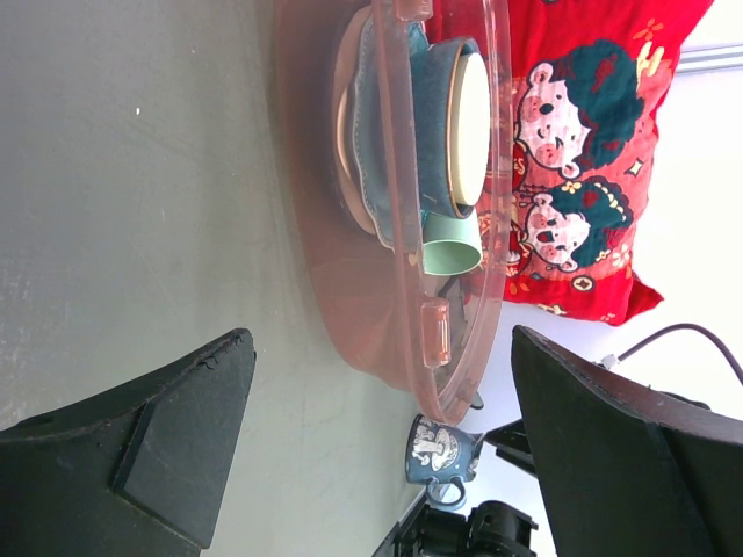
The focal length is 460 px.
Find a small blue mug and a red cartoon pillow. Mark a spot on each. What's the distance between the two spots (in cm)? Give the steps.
Small blue mug: at (442, 457), depth ≈ 58.8 cm
Red cartoon pillow: at (594, 63), depth ≈ 52.5 cm
Offset in the image plane ≈ 51.4 cm
Depth offset = 58.8 - 52.5 = 6.3 cm
Total distance = √(offset in the image plane² + depth offset²) = √(51.4² + 6.3²) = 51.8 cm
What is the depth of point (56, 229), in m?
0.174
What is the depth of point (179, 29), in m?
0.224
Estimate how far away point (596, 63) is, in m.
0.525
